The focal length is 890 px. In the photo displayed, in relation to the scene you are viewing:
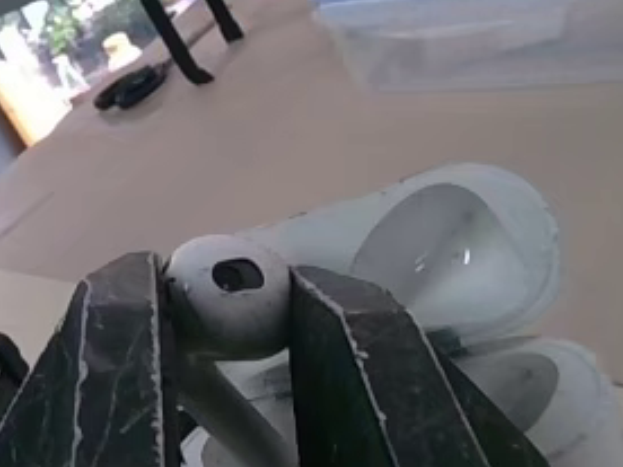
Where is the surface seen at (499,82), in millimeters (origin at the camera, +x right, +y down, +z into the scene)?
(94, -77, 465)

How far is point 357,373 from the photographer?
0.247 feet

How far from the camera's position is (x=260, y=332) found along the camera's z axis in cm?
9.6

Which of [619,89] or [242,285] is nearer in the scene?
[242,285]

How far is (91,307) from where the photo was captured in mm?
79

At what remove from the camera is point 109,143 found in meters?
0.666

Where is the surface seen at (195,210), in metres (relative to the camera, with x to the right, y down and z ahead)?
(-0.069, -0.013, 0.513)

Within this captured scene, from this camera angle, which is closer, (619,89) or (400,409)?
(400,409)

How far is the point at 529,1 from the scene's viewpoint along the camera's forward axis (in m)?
0.403

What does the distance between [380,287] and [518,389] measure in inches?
0.73

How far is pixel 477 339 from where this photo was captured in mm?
100

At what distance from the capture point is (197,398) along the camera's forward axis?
9.9 cm

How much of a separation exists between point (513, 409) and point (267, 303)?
28 millimetres

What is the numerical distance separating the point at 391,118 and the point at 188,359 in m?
0.422

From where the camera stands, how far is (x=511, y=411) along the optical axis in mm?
97

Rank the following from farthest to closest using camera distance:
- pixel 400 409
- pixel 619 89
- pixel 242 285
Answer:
1. pixel 619 89
2. pixel 242 285
3. pixel 400 409

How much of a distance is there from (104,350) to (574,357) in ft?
0.169

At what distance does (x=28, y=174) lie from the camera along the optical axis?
2.252 ft

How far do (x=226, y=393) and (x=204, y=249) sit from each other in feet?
0.054

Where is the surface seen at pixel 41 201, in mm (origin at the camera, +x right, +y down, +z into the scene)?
(-200, -23, 633)

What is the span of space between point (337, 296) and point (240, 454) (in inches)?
1.30

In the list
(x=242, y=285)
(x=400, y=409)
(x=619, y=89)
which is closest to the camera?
(x=400, y=409)
